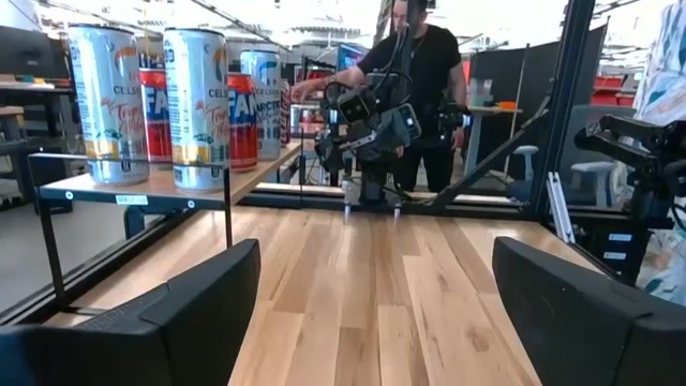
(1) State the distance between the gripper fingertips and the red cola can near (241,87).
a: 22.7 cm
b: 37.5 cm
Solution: b
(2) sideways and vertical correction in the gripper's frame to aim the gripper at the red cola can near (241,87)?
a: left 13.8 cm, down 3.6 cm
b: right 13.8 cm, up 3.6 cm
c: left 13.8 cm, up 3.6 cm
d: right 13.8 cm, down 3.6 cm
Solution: c
